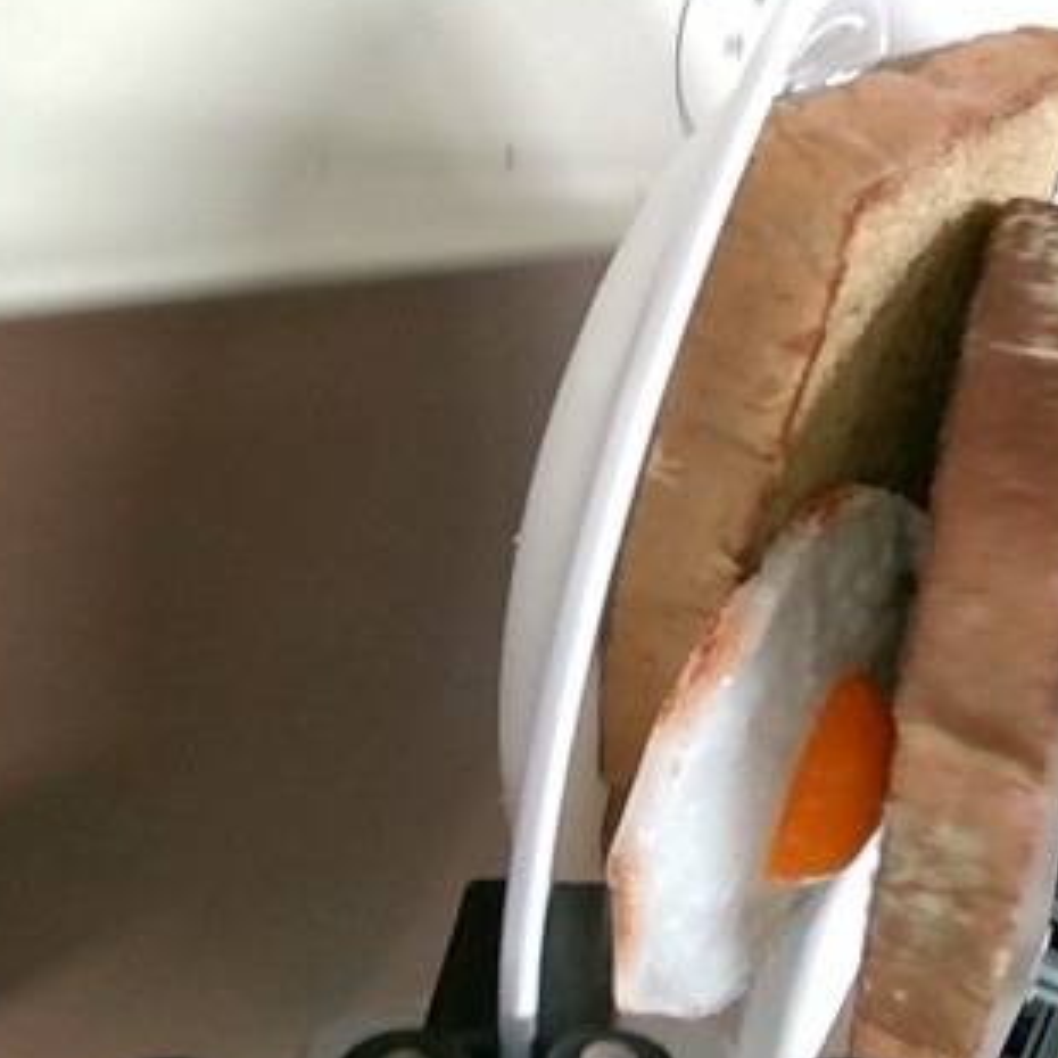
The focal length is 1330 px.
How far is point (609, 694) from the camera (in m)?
0.154
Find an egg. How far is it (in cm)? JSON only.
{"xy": [701, 919], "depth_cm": 17.1}
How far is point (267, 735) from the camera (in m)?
0.220
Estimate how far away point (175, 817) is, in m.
0.205
